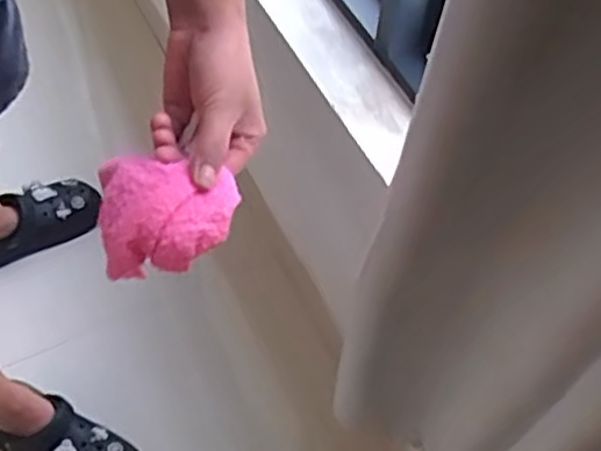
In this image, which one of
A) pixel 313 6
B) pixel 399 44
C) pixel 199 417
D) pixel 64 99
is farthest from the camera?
pixel 64 99

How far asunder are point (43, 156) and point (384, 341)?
1962 millimetres

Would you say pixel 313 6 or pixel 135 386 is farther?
pixel 135 386

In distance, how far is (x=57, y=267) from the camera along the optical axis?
143.1 centimetres

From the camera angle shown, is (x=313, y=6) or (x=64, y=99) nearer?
(x=313, y=6)

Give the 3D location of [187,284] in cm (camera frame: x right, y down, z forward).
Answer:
(-21.9, 11.4, 144.9)

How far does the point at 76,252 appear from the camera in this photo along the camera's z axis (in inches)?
56.90

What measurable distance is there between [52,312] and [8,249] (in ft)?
0.801

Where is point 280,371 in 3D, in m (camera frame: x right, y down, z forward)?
(-0.034, 0.249, 1.266)

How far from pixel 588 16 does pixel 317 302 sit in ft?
2.795

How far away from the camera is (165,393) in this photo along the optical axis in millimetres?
1390

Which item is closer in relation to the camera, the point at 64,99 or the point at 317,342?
the point at 317,342

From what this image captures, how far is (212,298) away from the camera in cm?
144.2

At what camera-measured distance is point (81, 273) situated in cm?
144.5

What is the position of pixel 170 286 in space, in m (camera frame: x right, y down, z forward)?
(-0.253, 0.119, 1.456)

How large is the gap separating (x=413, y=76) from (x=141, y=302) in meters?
0.827

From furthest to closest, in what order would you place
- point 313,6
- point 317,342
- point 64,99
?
1. point 64,99
2. point 317,342
3. point 313,6

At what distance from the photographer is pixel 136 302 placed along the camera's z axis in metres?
1.441

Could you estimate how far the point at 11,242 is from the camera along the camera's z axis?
120.1 cm

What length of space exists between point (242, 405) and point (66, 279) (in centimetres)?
41.2

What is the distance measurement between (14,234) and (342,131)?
637mm

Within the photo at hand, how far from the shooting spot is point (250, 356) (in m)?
1.322

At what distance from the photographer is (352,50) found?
87.1 cm
